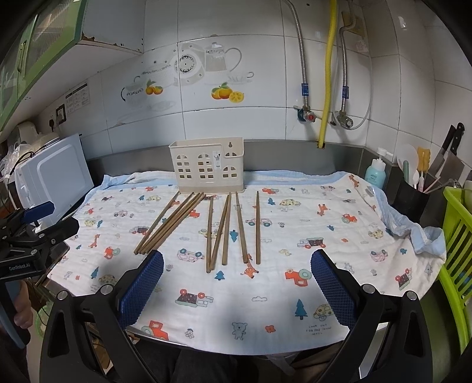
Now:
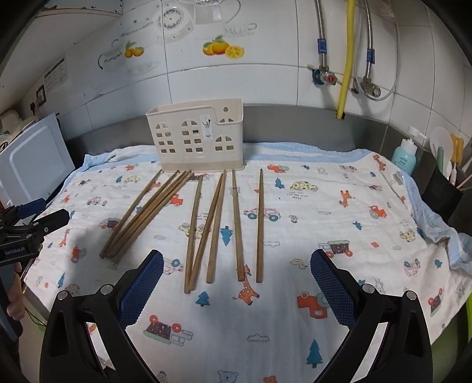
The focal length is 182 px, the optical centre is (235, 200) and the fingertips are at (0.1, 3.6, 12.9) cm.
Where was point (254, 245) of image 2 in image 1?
[254, 241]
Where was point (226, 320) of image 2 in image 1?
[236, 288]
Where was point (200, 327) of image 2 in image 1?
[218, 293]
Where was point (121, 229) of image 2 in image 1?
[151, 234]
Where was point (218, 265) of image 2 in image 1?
[229, 254]
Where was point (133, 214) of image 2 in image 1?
[160, 224]
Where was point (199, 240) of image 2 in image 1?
[215, 239]
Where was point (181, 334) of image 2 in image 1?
[205, 299]
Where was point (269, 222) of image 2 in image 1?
[263, 227]
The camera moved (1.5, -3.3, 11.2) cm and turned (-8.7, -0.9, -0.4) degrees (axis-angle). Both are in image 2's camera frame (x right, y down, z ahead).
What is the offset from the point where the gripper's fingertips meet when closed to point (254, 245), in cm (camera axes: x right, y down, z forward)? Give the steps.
In image 1: (254, 241)
Lens distortion: small
Without the rotation = (254, 241) rotated by (8.7, 0.9, 0.4) degrees = (256, 213)
Shift in y = 213 - 245 = -32 px
Pixels from centre = 213 - 200 = 13 px
Depth = (focal length × move down - pixels from centre × move ahead) / shift = (182 × (-3.3) - 13 × 11.2) / (-32) = (-600.6 - 145.6) / (-32) = -746.2 / (-32) = 23.3 cm
Right of the camera ≈ 2.5 cm
Down from the camera ≈ 5.9 cm
From the fingertips = (right, down, depth) - fingertips = (2.5, 5.9, 23.3) - (0.1, 3.6, 12.9) = (2.4, 2.3, 10.4) cm
Is that point where the fingertips would close? no
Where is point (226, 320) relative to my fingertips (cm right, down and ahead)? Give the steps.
In image 1: (236, 288)
Lens distortion: too large to triangulate
Depth by eye ≈ 16.4 cm
Right of the camera ≈ -1.0 cm
Down from the camera ≈ 12.9 cm
From the fingertips = (right, down, depth) - fingertips = (-1.0, 12.9, 16.4) - (0.1, 3.6, 12.9) = (-1.1, 9.3, 3.5) cm
Is that point where the fingertips would close? no
